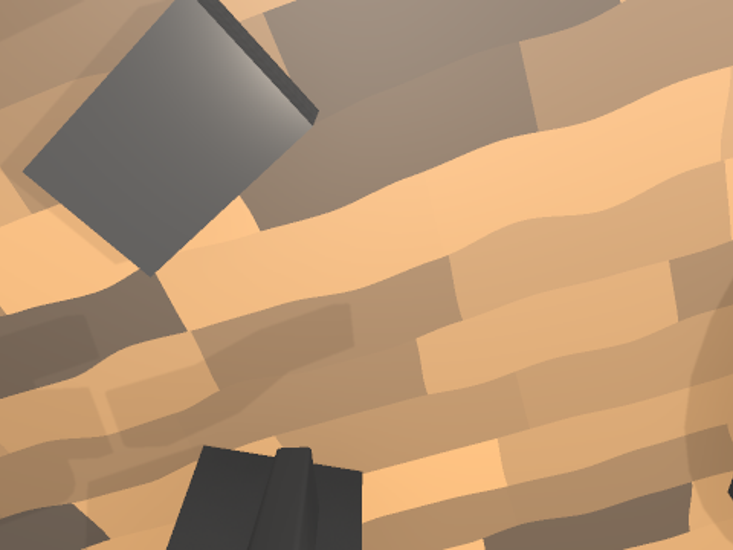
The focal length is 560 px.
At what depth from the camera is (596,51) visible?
0.463ft

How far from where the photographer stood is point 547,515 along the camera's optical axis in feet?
0.714

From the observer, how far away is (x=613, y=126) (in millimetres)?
149

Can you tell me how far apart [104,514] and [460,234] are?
171 mm

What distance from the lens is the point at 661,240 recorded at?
165 millimetres

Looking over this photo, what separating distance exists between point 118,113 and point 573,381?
15.8 centimetres

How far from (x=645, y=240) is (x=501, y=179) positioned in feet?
0.161

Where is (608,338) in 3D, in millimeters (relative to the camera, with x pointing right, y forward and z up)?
(79, 180, -21)

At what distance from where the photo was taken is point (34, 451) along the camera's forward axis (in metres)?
0.201

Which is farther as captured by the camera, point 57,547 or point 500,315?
point 57,547

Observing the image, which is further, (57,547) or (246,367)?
(57,547)

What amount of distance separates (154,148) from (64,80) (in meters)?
0.036

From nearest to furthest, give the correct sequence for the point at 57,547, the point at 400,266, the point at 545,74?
the point at 545,74 < the point at 400,266 < the point at 57,547

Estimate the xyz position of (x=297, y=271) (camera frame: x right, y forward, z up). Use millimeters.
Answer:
(-21, 169, 1)

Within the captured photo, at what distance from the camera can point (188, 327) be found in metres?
0.178

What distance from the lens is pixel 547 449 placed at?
0.202 meters

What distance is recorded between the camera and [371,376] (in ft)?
0.614
